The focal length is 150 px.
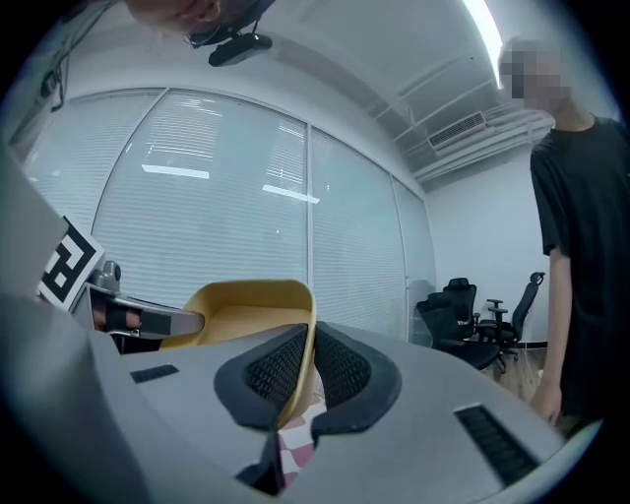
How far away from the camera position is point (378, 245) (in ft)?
3.668

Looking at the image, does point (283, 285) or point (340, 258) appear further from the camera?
point (340, 258)

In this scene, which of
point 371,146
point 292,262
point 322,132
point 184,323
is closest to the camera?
point 184,323

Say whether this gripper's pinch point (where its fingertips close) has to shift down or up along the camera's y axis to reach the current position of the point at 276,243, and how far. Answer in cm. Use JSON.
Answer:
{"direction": "up", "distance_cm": 6.9}

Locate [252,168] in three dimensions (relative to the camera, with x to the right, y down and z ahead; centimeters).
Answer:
(-32.3, -41.3, 69.7)

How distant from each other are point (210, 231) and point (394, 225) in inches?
56.77

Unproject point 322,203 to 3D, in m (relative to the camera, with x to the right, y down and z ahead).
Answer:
(0.054, -0.269, 0.888)

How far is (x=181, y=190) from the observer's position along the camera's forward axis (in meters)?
0.504

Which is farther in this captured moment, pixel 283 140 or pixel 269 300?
pixel 283 140

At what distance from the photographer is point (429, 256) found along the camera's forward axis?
1.769 m

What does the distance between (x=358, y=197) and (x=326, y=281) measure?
27.74 inches

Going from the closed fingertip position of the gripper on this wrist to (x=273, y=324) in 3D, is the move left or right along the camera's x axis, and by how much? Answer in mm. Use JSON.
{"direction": "left", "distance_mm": 34}

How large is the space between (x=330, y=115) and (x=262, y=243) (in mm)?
1366

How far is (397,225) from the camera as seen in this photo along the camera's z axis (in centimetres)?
135.1

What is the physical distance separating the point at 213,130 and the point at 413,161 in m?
2.863

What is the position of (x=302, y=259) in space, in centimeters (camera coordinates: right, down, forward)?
(-5.7, 6.4, 75.7)

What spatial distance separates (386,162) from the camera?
1496 mm

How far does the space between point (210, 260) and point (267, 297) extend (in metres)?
0.549

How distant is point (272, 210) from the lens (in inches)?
28.34

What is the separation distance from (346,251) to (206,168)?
35.28 inches

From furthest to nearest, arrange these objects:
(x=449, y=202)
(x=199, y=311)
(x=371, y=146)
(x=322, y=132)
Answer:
(x=449, y=202) > (x=371, y=146) > (x=322, y=132) > (x=199, y=311)

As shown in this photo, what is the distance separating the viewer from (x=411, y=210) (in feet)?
5.467

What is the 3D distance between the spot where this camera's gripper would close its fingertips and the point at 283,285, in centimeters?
4.2

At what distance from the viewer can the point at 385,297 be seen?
1.061 meters

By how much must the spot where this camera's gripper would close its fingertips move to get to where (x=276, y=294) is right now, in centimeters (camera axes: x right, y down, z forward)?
(-3.1, -0.5, 3.7)

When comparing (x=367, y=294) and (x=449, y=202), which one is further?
(x=449, y=202)

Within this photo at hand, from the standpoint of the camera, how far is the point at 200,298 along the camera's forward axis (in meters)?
0.144
